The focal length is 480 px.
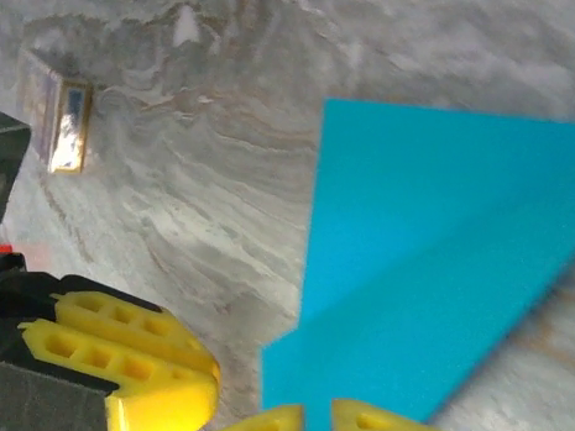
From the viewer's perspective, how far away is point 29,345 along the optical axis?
14.4 centimetres

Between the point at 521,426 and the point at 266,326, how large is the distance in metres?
0.099

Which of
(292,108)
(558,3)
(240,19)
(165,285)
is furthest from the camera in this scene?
(165,285)

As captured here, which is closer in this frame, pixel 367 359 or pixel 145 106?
pixel 367 359

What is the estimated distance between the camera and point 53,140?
305 mm

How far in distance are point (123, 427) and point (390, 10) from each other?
0.476 feet

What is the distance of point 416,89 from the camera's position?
137 mm

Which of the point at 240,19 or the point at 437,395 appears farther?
the point at 240,19

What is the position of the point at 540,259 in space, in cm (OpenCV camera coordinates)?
(5.9, 1.0, 10.9)

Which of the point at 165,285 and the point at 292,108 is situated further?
the point at 165,285

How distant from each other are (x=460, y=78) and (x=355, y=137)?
36mm

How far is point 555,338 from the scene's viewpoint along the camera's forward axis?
0.109m

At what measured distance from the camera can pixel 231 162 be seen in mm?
202

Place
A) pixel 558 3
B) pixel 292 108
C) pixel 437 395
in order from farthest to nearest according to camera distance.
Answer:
pixel 292 108 → pixel 437 395 → pixel 558 3

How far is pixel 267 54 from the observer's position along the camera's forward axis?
0.604 feet

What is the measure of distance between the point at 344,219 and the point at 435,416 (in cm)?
6.5

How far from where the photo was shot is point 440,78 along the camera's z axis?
131mm

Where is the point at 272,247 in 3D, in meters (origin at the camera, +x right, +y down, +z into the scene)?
(-0.005, 0.012, 0.184)

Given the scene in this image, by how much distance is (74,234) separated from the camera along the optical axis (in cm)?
33.5

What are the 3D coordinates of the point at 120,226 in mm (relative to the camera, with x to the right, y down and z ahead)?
(-95, 7, 281)

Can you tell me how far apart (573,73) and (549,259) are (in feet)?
0.139

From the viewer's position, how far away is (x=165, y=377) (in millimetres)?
153

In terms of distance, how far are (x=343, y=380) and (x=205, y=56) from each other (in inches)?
5.78
